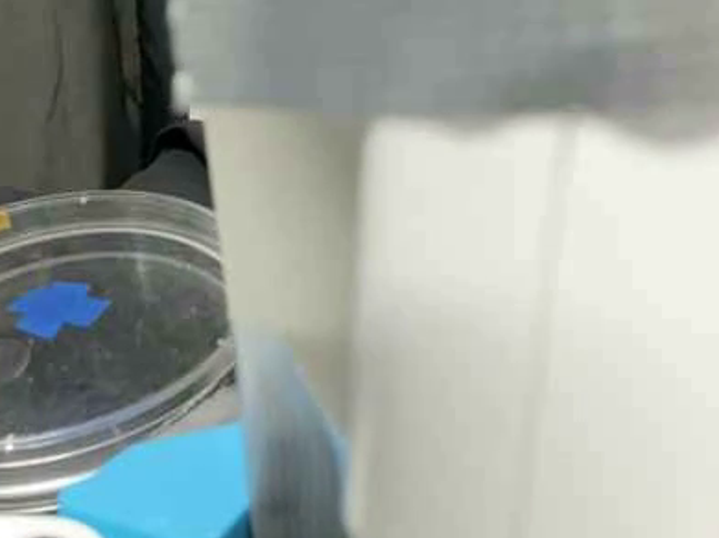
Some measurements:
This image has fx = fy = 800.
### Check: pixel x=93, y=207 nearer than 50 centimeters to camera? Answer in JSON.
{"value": true}

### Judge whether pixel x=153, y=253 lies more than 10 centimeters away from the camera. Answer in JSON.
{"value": true}

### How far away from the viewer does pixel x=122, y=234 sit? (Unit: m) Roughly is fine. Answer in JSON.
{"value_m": 0.21}

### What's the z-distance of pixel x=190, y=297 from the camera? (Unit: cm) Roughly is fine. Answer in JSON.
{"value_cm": 21}

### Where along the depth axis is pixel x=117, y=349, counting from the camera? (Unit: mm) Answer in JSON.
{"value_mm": 195}

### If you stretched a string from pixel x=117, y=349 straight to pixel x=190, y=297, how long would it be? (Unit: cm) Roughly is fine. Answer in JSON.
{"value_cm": 2}

